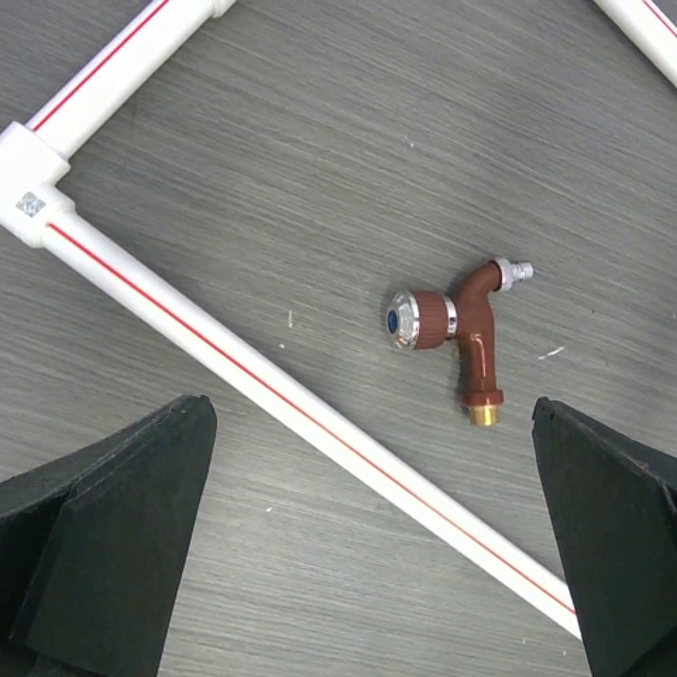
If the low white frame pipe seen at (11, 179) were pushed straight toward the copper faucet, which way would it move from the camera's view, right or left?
Right.
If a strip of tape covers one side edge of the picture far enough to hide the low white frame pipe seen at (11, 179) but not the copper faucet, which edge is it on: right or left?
Left.
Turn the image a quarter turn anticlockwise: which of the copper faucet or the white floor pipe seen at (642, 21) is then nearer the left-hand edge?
The white floor pipe.
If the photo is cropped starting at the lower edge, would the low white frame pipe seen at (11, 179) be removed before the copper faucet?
No.
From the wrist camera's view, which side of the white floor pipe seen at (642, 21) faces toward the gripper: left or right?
Left.
